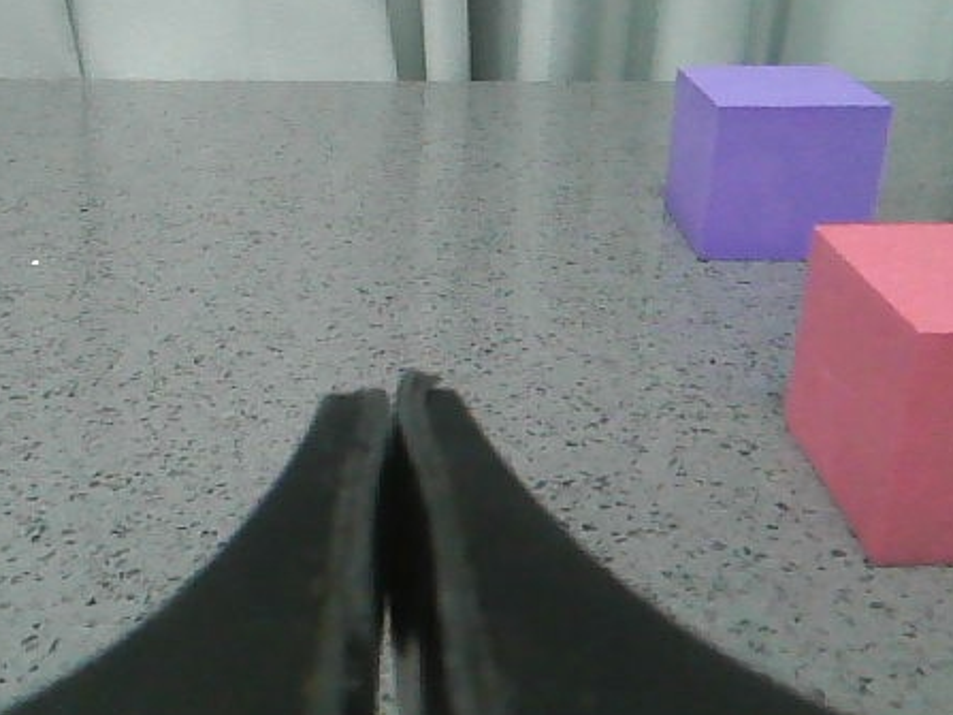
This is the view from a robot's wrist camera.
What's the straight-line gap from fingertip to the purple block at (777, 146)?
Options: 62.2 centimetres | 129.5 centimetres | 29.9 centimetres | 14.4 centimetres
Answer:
29.9 centimetres
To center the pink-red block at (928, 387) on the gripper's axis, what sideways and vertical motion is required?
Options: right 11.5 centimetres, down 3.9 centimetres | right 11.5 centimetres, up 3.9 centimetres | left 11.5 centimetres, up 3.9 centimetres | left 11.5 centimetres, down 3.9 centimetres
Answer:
right 11.5 centimetres, down 3.9 centimetres
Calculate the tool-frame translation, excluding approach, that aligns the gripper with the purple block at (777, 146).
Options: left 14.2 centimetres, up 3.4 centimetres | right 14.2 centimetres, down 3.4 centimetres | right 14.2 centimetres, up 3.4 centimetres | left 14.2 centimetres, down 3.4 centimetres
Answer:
right 14.2 centimetres, down 3.4 centimetres
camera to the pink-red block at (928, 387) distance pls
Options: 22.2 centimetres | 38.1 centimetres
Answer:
22.2 centimetres
